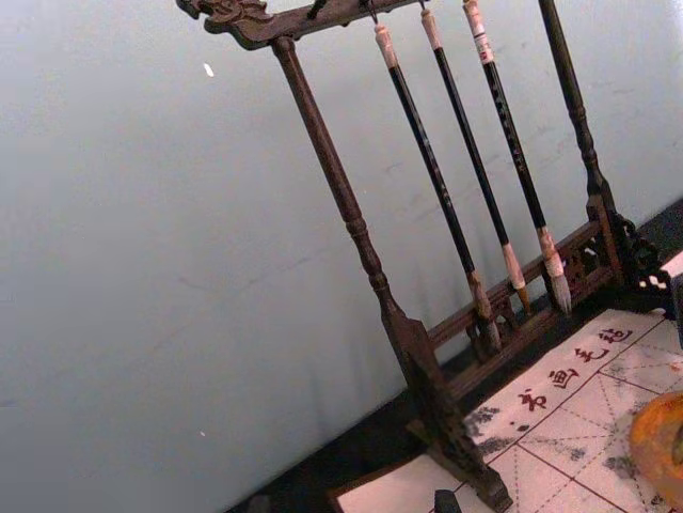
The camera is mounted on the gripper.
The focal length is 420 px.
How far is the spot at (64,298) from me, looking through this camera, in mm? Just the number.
325
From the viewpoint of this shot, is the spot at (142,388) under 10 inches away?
No.
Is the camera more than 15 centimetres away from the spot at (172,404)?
Yes.
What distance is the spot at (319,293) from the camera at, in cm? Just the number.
39.8
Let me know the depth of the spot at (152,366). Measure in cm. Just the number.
35.5
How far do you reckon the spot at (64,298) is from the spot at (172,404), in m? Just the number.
0.125
